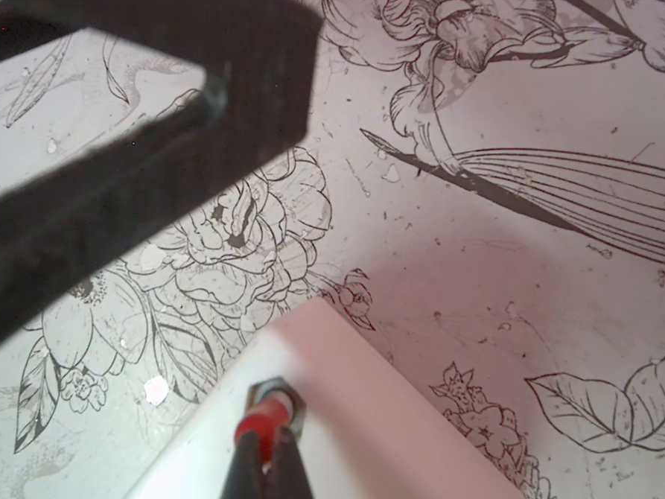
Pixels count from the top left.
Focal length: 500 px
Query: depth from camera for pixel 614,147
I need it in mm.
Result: Approx. 226mm.
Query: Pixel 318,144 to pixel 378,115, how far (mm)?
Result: Approx. 30mm.
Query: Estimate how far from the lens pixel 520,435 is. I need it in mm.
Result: Approx. 226mm.
